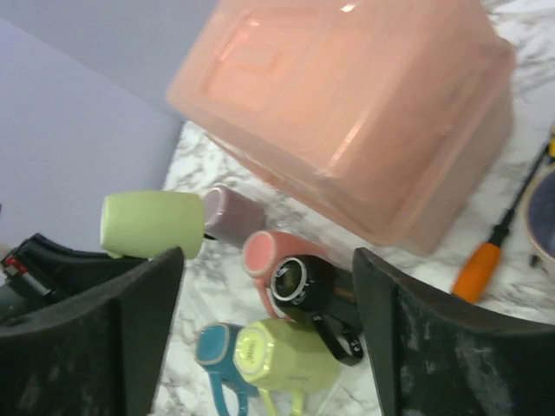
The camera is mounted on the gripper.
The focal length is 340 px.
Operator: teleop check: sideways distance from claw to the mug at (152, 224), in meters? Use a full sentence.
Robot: The horizontal offset in the image from the tool tip to the mug at (152, 224) is 0.131 m left.
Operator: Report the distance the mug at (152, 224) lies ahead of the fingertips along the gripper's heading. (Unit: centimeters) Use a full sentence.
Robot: Counting only the direction the gripper points, the mug at (152, 224) is ahead of the jaw tips by 14.4 cm.
